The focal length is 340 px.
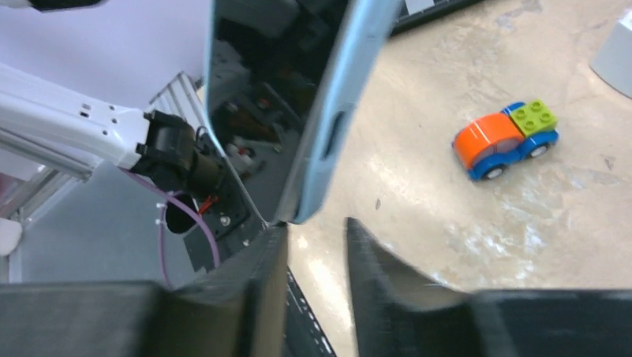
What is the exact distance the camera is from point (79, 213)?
68.5cm

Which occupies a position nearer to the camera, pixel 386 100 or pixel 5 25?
pixel 386 100

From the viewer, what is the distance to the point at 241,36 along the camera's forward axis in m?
0.114

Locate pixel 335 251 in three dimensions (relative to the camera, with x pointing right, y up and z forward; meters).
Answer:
(0.025, -0.091, 0.422)

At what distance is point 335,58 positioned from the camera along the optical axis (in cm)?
8.0

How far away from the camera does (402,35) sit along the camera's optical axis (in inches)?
19.96

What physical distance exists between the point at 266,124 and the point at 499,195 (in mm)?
330

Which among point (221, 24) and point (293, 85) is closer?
point (293, 85)

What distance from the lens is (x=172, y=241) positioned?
21.29 inches

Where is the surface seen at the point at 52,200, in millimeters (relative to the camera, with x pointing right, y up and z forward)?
(-578, -48, 752)

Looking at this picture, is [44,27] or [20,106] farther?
[44,27]

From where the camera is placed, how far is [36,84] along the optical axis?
1.160ft

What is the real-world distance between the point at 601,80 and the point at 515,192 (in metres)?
0.155

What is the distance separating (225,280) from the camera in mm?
81

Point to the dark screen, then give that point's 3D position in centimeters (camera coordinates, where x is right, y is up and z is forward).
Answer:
(268, 84), at (-1.5, 2.9, 10.8)

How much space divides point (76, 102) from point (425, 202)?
40.6cm

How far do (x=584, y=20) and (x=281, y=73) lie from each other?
0.465 m

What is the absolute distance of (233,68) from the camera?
0.124 m

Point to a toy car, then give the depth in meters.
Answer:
(504,140), 0.334 meters
